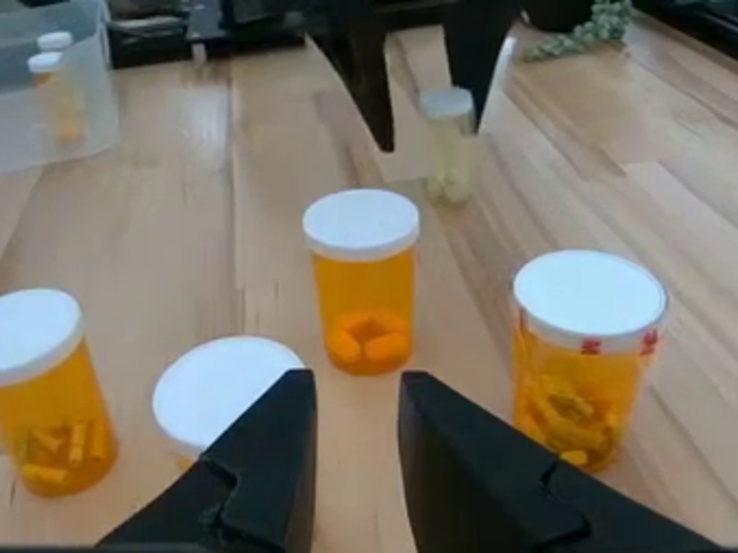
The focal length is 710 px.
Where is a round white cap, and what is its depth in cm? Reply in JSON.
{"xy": [227, 371], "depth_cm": 20.5}
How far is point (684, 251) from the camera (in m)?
0.352
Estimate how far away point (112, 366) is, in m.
0.319
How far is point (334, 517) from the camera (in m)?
0.245
